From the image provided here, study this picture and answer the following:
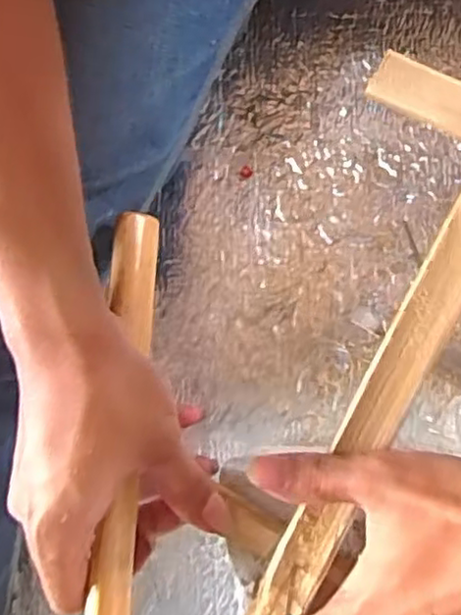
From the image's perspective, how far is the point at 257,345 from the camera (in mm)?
451

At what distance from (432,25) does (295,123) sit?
4.70 inches

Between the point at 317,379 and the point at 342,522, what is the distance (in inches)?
4.93

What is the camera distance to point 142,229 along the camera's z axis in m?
0.369

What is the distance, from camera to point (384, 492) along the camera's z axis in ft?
0.998

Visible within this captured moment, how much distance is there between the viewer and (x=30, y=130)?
0.287 metres

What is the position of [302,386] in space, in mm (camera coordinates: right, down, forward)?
(49, 47, 451)

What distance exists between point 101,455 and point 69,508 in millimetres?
25

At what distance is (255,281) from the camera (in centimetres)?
44.9

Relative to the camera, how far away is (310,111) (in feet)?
1.455

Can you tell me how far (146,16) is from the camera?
1.097ft

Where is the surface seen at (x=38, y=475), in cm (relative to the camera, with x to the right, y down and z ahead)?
(-7.9, 6.6, 31.4)

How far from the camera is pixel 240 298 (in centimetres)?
45.1

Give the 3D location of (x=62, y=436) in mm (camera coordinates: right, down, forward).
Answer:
(-68, 49, 305)

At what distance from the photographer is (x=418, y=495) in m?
0.298

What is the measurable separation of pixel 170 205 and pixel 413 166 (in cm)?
16.8
